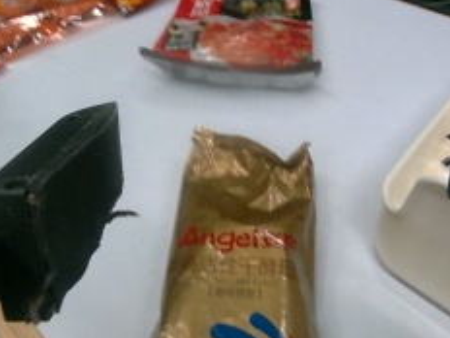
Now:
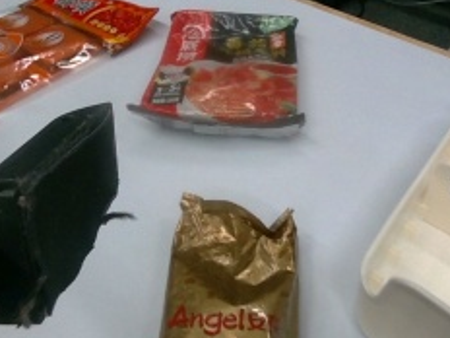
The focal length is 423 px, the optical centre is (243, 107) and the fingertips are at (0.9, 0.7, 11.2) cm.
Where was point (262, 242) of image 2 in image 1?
[277, 173]
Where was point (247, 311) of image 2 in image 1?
[261, 231]
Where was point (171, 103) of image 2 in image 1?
[184, 50]
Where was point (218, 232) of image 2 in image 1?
[231, 165]
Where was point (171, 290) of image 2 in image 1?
[182, 214]
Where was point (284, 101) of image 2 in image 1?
[299, 51]
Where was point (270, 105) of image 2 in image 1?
[286, 53]
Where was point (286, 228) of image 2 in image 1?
[301, 161]
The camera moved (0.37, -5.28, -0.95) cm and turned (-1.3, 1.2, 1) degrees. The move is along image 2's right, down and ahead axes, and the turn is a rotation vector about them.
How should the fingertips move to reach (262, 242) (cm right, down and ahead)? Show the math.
Match in image 1: (277, 173)
Lens distortion: small
With the camera's turn undone = (277, 173) rotated by (1.3, -1.2, -1) degrees = (269, 163)
Shift in y = 163 - 242 = -79 px
Pixels from centre = 163 - 107 = 56 px
Depth = (focal length × move down - pixels from centre × move ahead) / shift = (423 × (-5.28) - 56 × (-0.95)) / (-79) = (-2233.44 - (-53.2)) / (-79) = -2180.24 / (-79) = 27.6 cm
Right of the camera = (x - centre x) × depth / focal length = (262 - 243) × 27.6 / 423 = 1.2 cm
Down from the camera = (y - centre y) × depth / focal length = (242 - 107) × 27.6 / 423 = 8.8 cm
From the fingertips = (right, down, depth) - fingertips = (1.2, 8.8, 27.6) - (0.9, 0.7, 11.2) = (0.3, 8.1, 16.4) cm
Would closing now pinch that exact spot? no
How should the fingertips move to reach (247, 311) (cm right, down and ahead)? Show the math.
Match in image 1: (261, 231)
Lens distortion: small
With the camera's turn undone = (261, 231) rotated by (1.3, -1.2, -1) degrees = (254, 220)
Shift in y = 220 - 311 = -91 px
Pixels from centre = 220 - 107 = 113 px
Depth = (focal length × move down - pixels from centre × move ahead) / shift = (423 × (-5.28) - 113 × (-0.95)) / (-91) = (-2233.44 - (-107.35)) / (-91) = -2126.09 / (-91) = 23.4 cm
Right of the camera = (x - centre x) × depth / focal length = (247 - 243) × 23.4 / 423 = 0.2 cm
Down from the camera = (y - centre y) × depth / focal length = (311 - 107) × 23.4 / 423 = 11.3 cm
From the fingertips = (right, down, depth) - fingertips = (0.2, 11.3, 23.4) - (0.9, 0.7, 11.2) = (-0.7, 10.6, 12.2) cm
Would closing now pinch that exact spot? no
